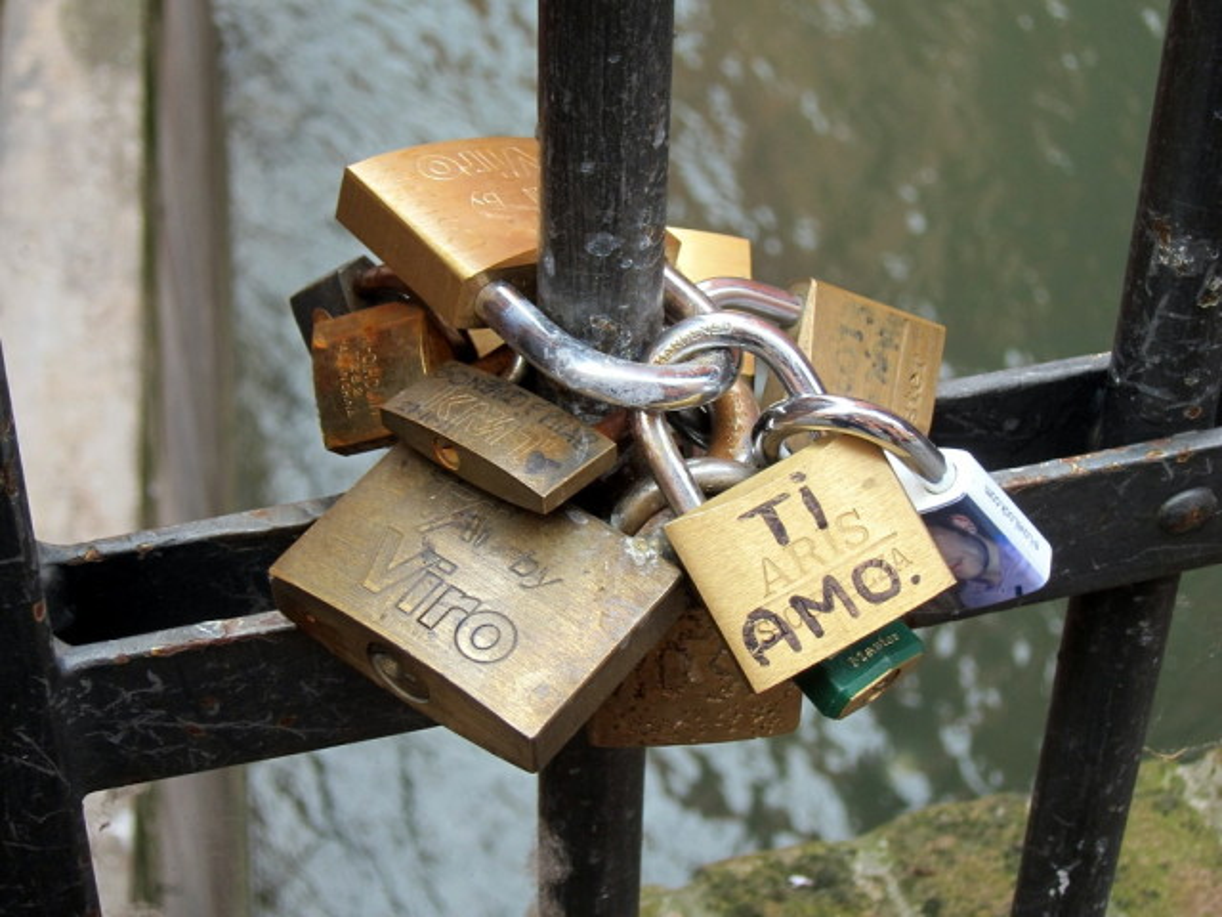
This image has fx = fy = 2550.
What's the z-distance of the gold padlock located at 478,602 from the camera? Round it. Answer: By my estimate, the gold padlock located at 478,602 is 16 inches from the camera.
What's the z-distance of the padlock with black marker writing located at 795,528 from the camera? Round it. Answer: In this image, the depth of the padlock with black marker writing located at 795,528 is roughly 17 inches.
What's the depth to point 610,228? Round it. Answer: The camera depth at point 610,228 is 17 inches.
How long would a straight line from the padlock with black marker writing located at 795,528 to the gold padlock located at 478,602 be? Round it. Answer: The Euclidean distance from the padlock with black marker writing located at 795,528 to the gold padlock located at 478,602 measures 2 inches.
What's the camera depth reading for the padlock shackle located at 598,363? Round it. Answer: The camera's distance to the padlock shackle located at 598,363 comes out to 17 inches.
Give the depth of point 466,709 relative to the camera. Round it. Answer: The distance from the camera to point 466,709 is 16 inches.
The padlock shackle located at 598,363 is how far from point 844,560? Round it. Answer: As the crow flies, point 844,560 to the padlock shackle located at 598,363 is 2 inches.
